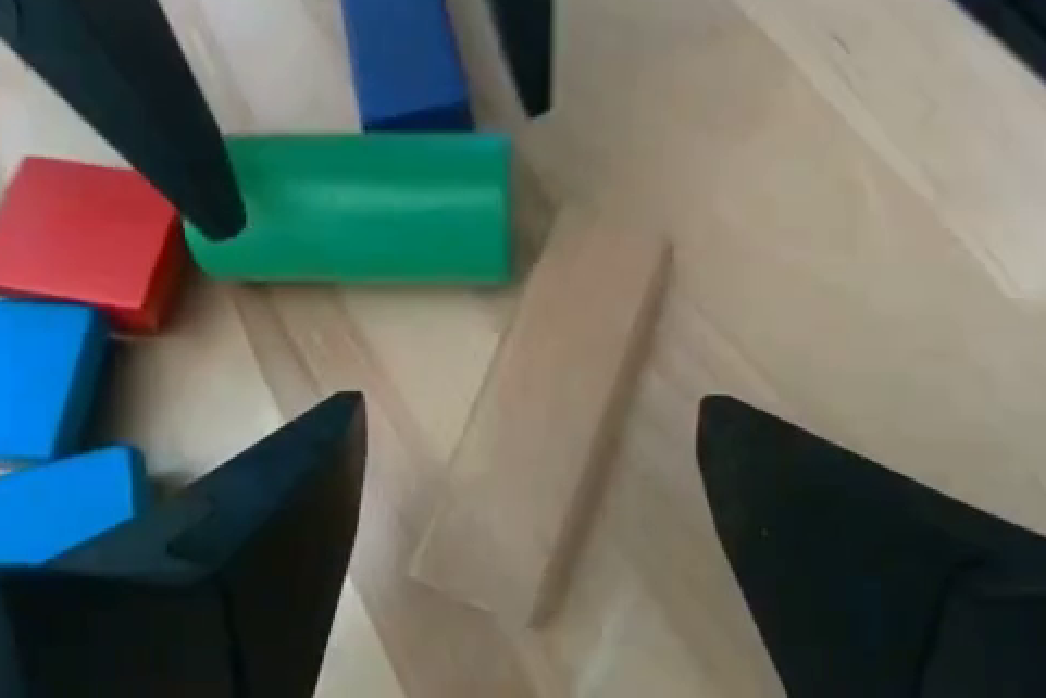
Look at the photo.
[INFO] estimated width of the plain wooden bar near (544, 422) (metres): 0.03
[INFO] the plain wooden bar near (544, 422) overall length (metres): 0.08
[INFO] the plain wooden bar near (544, 422) z distance from camera (metres): 0.13
[INFO] closer to viewer the dark blue bar near (394, 22) vs the green cylinder near (349, 209): green cylinder
